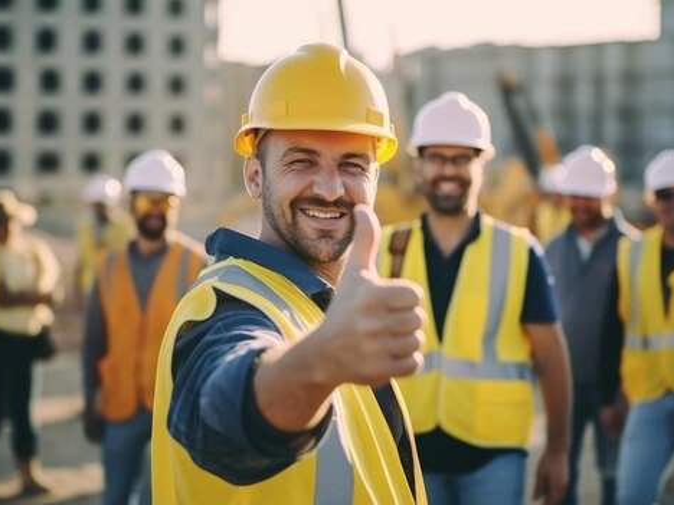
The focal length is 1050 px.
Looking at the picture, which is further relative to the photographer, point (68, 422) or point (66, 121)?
point (66, 121)

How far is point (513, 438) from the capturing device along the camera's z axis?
402 centimetres

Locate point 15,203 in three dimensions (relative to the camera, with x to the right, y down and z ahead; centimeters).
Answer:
(-233, -35, 768)

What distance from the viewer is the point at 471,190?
169 inches

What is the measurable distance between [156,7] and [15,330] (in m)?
52.6

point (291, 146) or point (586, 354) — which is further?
point (586, 354)

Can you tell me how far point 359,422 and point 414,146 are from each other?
8.81ft

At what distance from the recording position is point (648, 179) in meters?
5.49

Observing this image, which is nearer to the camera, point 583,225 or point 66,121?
point 583,225

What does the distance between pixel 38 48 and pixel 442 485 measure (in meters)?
56.0

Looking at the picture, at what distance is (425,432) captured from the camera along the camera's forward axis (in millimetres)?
4011

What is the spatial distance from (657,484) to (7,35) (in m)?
56.0

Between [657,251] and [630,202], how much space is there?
146 ft

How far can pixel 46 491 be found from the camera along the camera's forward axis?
285 inches

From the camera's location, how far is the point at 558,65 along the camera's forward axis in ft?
228

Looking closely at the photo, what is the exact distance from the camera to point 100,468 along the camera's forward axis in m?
7.94

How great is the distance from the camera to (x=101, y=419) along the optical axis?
18.6ft

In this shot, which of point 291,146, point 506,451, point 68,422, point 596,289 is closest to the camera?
point 291,146

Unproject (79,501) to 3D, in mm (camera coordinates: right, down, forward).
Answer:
(-1706, 1654, 7029)

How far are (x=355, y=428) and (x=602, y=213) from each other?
5.10 meters

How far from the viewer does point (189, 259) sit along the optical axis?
5.46 metres

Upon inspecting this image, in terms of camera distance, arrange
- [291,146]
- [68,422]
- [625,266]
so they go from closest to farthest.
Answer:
[291,146] < [625,266] < [68,422]

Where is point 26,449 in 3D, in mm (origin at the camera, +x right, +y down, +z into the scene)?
(-2112, 1343, 7220)
